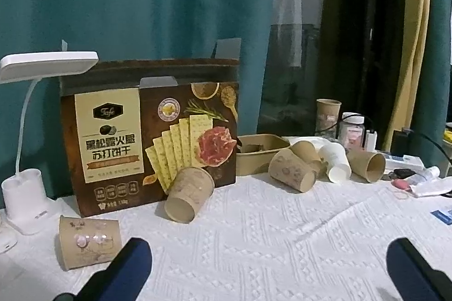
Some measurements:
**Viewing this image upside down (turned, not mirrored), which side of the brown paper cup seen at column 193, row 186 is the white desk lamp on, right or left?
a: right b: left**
a

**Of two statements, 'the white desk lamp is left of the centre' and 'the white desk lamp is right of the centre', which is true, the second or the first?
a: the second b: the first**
b

